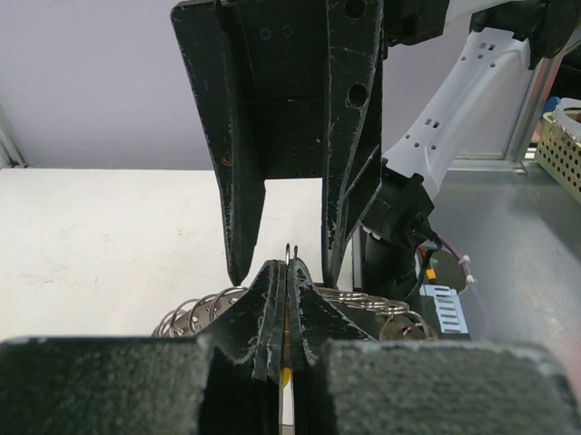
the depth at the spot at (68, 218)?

623 mm

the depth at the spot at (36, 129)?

779 mm

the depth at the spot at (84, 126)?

765 mm

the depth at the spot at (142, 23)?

645 mm

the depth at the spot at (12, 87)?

732 mm

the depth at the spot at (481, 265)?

523 mm

